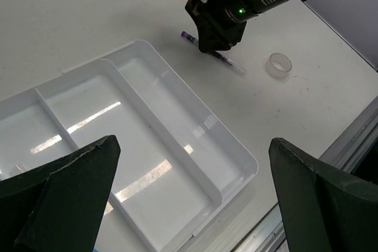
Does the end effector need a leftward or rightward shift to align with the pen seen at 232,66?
right
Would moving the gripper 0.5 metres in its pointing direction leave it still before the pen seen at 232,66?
No
